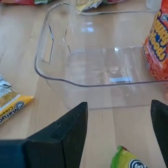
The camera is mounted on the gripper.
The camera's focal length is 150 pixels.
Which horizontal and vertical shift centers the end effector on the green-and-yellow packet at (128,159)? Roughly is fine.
Before approaching the green-and-yellow packet at (128,159), the arm must first move 2 centimetres to the right and 8 centimetres down.

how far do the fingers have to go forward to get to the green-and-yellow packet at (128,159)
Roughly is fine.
The green-and-yellow packet at (128,159) lies ahead of the gripper tips, along the gripper axis, by 3 centimetres.

